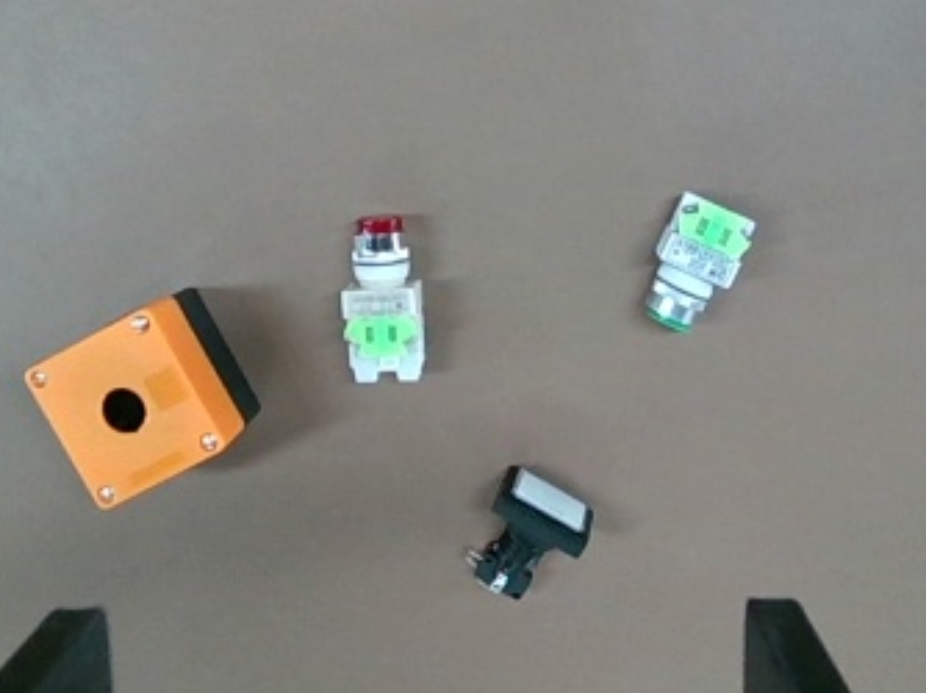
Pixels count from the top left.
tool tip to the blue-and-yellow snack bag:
Can't see any blue-and-yellow snack bag
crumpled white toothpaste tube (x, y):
No crumpled white toothpaste tube visible
